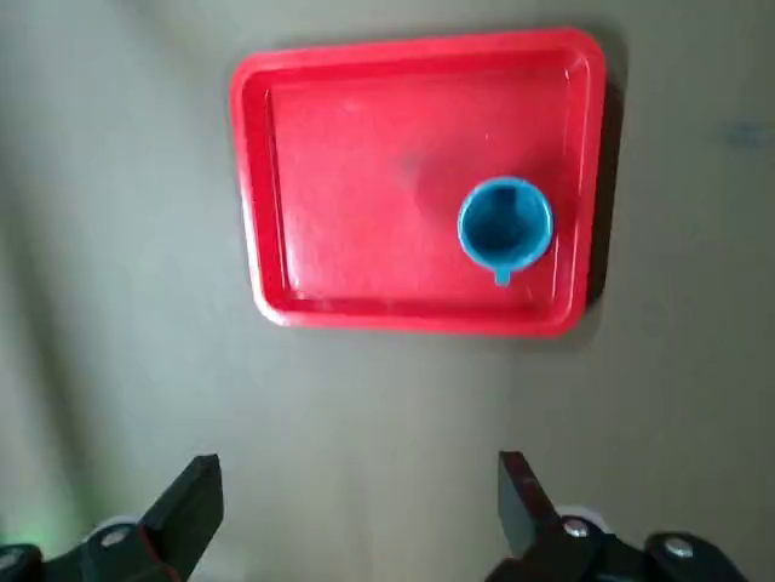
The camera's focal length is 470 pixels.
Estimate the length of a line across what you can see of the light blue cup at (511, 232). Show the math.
Actual size ≈ 7.7 cm
Edges: (475, 188), (535, 260)
Size in the image = √((535 − 475)² + (260 − 188)²) = 94 px
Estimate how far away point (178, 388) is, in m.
0.590
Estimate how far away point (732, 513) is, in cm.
48.7
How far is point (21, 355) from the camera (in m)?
0.630
